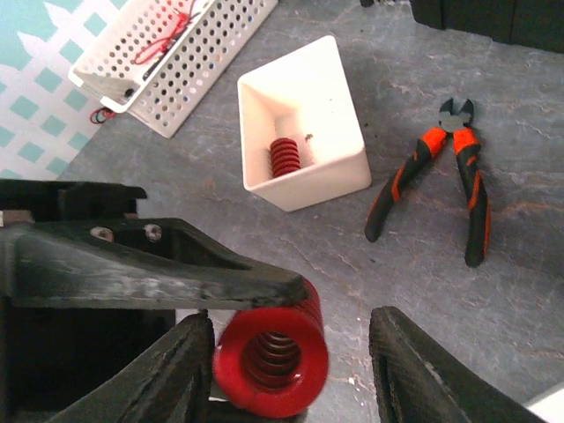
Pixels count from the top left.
Taking depth into account, the surface at [224, 370] and the surface at [78, 53] are 64 centimeters apart.
Of the surface at [265, 195] and the surface at [78, 53], the camera is closer to the surface at [265, 195].
Seen from the camera, the surface at [336, 22] lies at a depth of 44 centimeters.
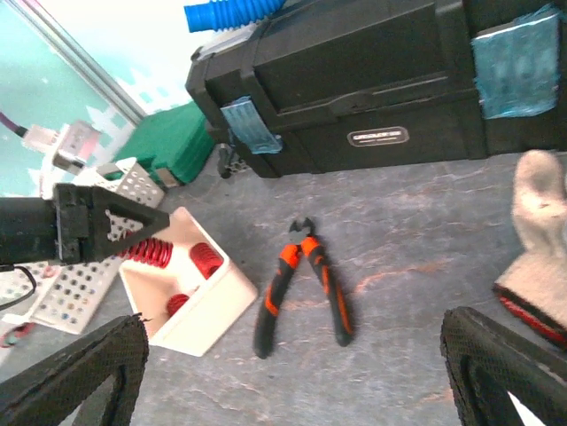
Taking depth into account, the surface at [384, 361] and the surface at [517, 264] are 12 centimeters apart.
Of the surface at [192, 135] and the surface at [384, 361], the camera is closer to the surface at [384, 361].
Seen from the camera, the surface at [303, 330] lies at a depth of 32 centimeters.
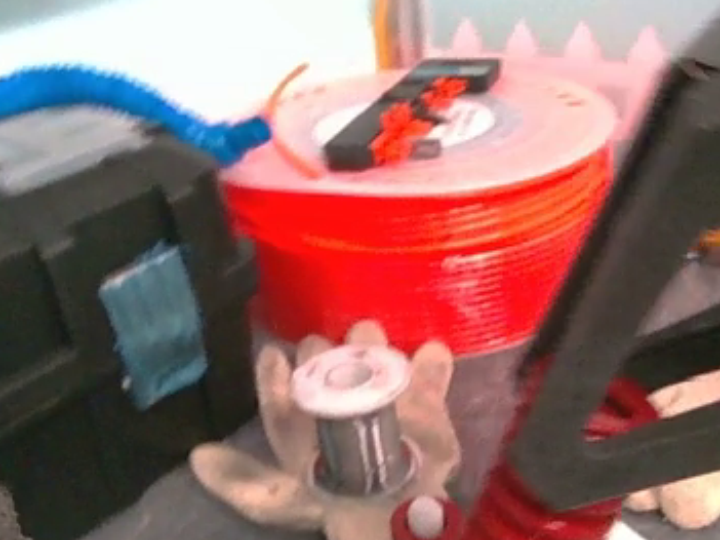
Taking depth into account, the surface at [522, 171] and the surface at [708, 185] are 40 centimeters apart.
Of the surface at [708, 185] and the surface at [124, 253], the camera is closer to the surface at [708, 185].
Seen from the camera, the surface at [52, 62] lies at a depth of 57 centimeters.
